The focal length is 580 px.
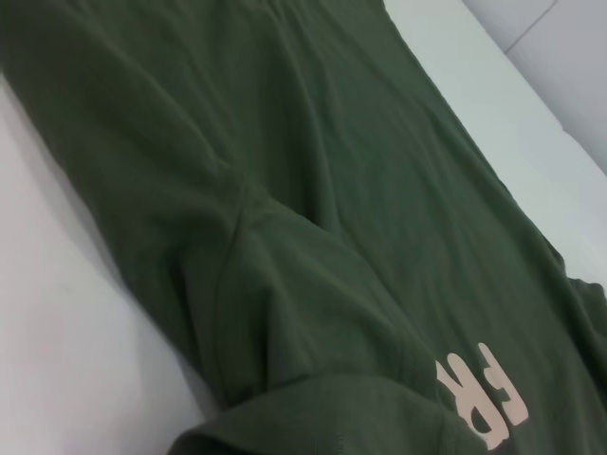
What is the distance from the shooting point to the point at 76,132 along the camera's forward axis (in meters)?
0.24

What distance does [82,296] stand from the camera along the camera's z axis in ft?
0.68

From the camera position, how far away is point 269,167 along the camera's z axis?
32.1 centimetres

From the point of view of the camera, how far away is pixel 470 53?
0.81m

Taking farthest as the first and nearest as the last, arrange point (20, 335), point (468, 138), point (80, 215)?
1. point (468, 138)
2. point (80, 215)
3. point (20, 335)

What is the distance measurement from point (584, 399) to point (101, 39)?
0.35 meters

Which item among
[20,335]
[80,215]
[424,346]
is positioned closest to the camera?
[20,335]

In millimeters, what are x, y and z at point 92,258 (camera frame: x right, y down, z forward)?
(-77, 10, 218)

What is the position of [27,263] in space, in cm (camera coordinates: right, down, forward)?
(-9.3, 1.1, 20.2)

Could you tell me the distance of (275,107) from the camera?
361mm

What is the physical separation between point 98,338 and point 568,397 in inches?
11.44

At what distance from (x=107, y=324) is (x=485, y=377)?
0.694 ft

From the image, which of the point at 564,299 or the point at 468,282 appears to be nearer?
the point at 468,282

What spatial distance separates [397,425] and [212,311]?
79 millimetres

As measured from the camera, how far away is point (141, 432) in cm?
18.9

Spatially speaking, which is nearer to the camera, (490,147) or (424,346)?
(424,346)

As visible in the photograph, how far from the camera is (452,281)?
0.37m

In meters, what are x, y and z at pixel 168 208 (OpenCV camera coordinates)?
(-0.052, -0.010, 0.235)

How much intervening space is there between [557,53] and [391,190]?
0.70m

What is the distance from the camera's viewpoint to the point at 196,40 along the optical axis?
358 millimetres

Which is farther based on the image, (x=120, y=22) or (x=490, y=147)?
(x=490, y=147)

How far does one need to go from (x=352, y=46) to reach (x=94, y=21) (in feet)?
0.93

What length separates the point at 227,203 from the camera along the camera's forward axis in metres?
0.24
